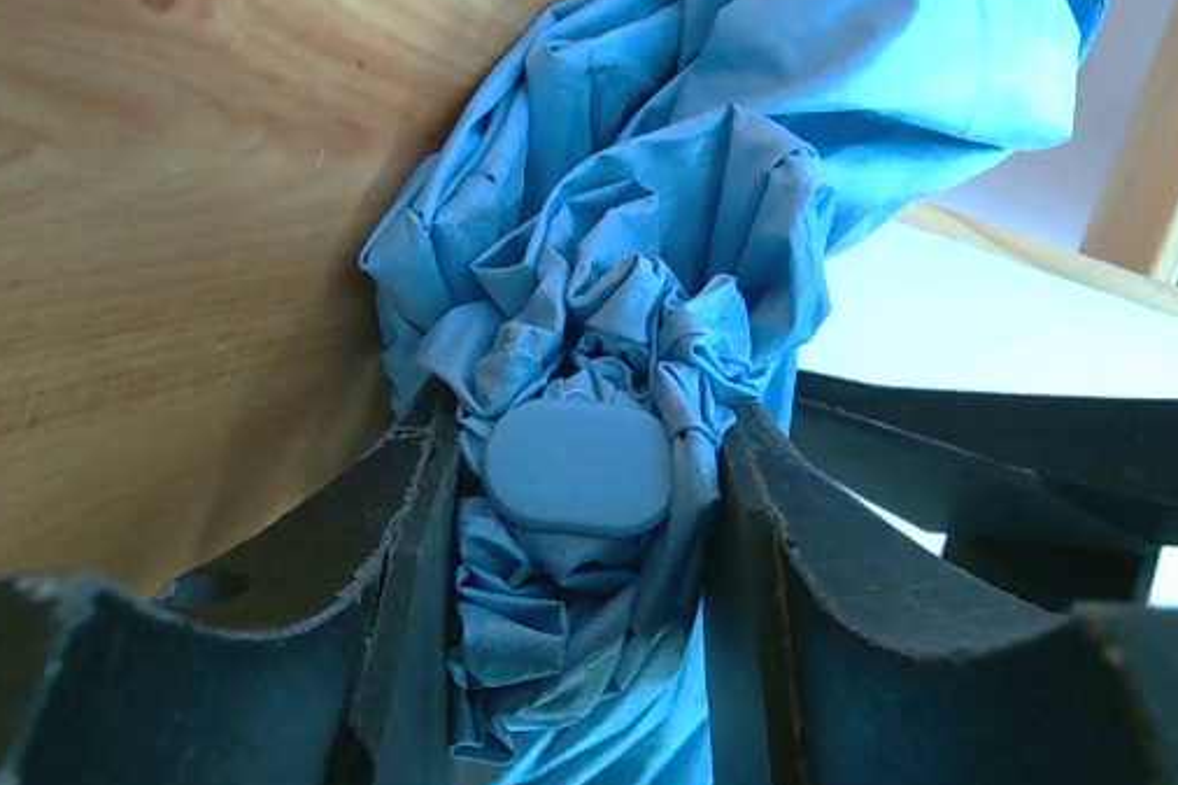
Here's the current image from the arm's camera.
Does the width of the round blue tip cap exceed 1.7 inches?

no

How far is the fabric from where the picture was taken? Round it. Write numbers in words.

six inches

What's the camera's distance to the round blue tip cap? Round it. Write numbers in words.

four inches

